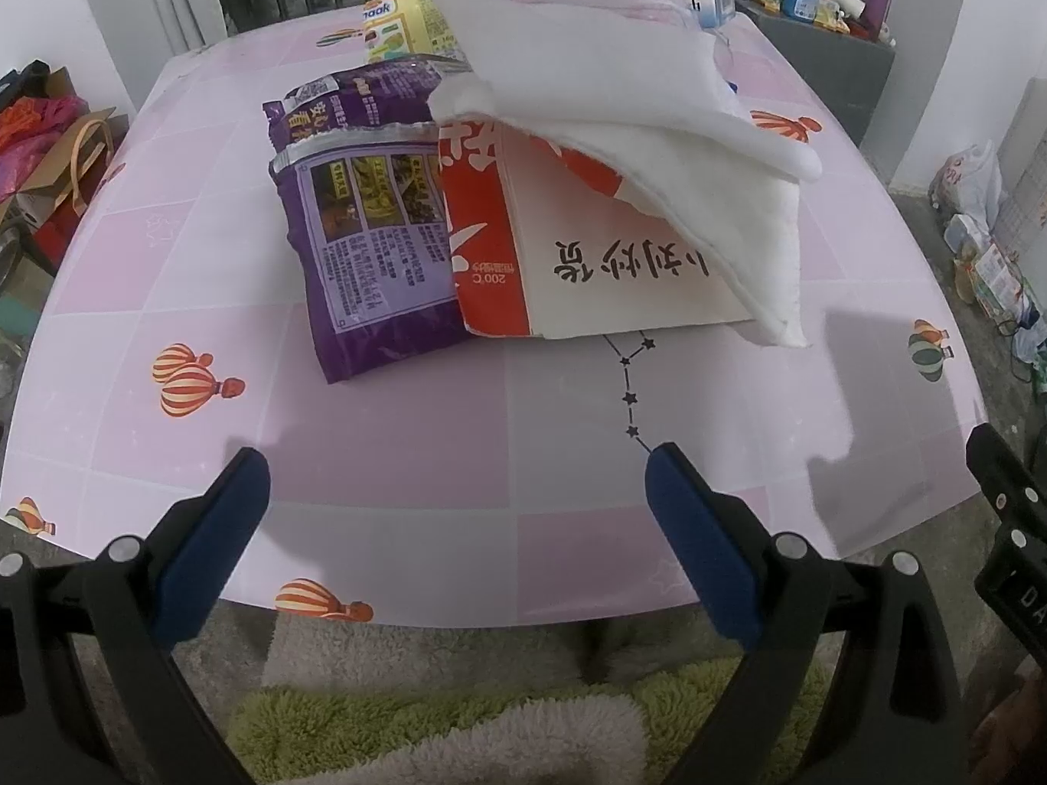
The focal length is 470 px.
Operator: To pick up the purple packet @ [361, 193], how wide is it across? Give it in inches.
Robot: 2.4 inches.
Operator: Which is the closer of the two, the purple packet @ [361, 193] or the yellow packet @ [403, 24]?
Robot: The purple packet.
